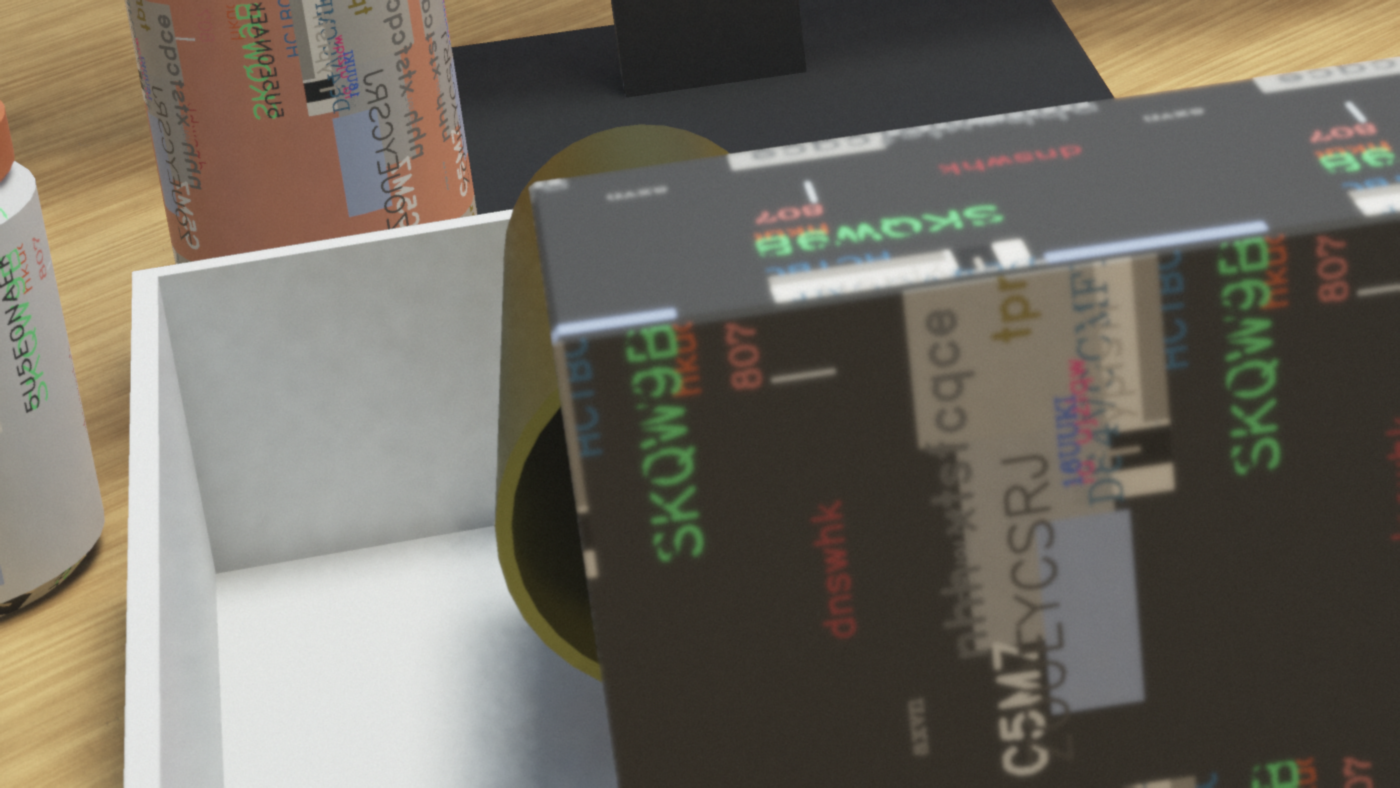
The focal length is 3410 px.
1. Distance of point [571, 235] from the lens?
about 0.39 m
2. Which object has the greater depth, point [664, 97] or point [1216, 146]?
point [664, 97]
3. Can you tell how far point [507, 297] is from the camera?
about 0.67 m
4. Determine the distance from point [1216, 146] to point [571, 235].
about 0.08 m
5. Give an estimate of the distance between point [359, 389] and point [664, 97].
about 0.29 m
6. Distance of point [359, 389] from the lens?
about 0.75 m
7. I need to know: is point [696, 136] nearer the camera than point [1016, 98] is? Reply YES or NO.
YES
